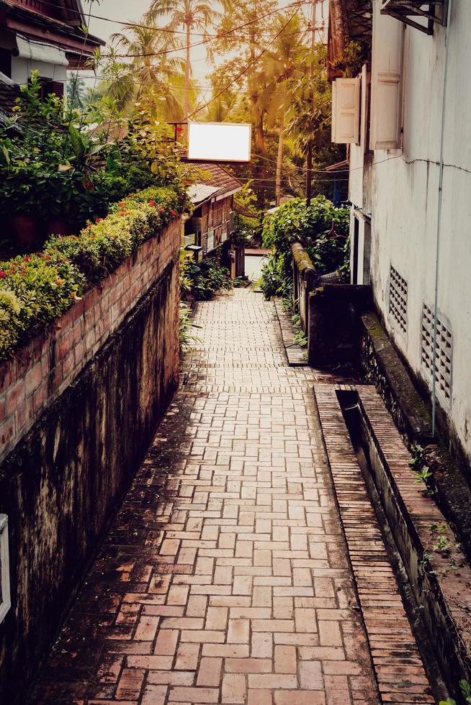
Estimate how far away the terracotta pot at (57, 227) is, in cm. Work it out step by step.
Endpoints: (46, 228), (71, 228)
Physical size ≈ 26.5 cm
Size in pixels = 71 - 46 = 25 px
Focal length ≈ 730 px
Depth = focal length · physical size / size in pixels = 730 · 26.5 / 25 = 773.8 cm
